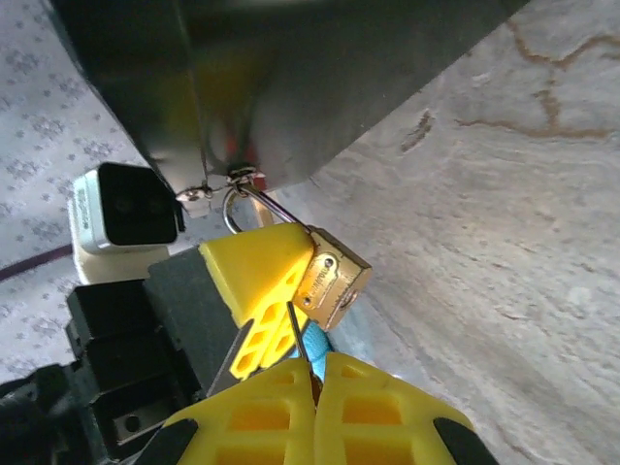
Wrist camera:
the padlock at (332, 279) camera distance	13.6 cm
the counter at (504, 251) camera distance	10.9 cm
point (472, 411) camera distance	15.6 cm
